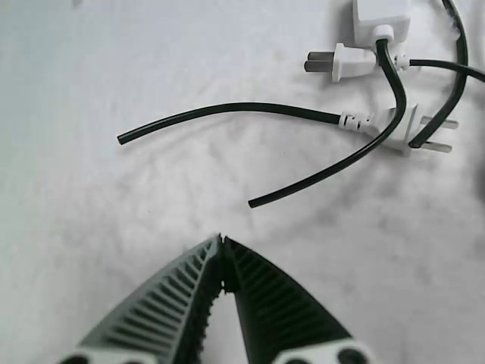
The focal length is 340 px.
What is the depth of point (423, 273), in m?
0.133
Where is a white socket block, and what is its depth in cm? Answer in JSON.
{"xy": [380, 19], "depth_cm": 16.5}
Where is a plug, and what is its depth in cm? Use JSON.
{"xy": [371, 124], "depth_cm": 15.4}
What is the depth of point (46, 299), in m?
0.164
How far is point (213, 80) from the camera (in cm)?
18.1
